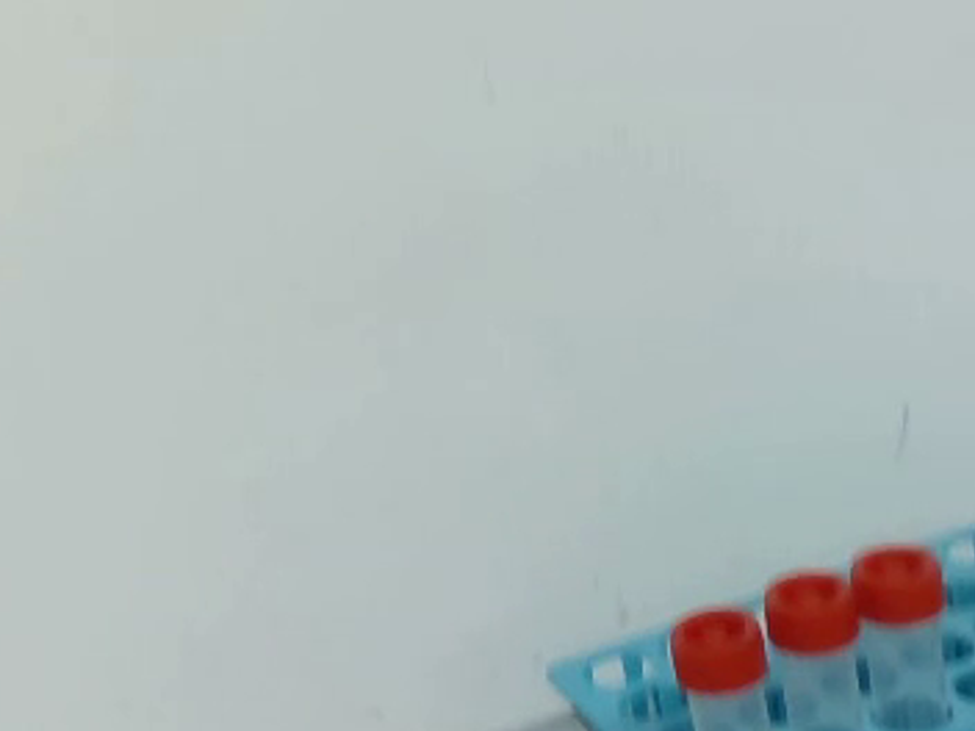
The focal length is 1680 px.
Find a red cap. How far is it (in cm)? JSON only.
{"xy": [718, 646], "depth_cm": 50.5}
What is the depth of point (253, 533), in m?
0.62
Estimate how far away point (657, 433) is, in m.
0.67
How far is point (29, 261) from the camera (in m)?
0.56
